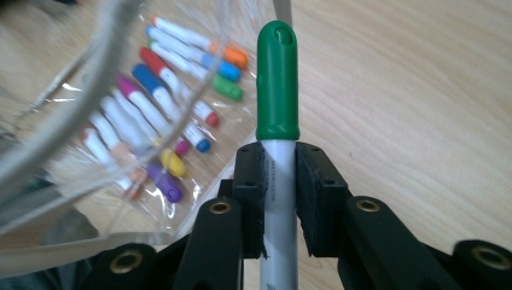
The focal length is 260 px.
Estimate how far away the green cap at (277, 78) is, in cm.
10.7
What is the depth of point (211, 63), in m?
0.288
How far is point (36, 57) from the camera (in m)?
0.331
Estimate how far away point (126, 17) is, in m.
0.335
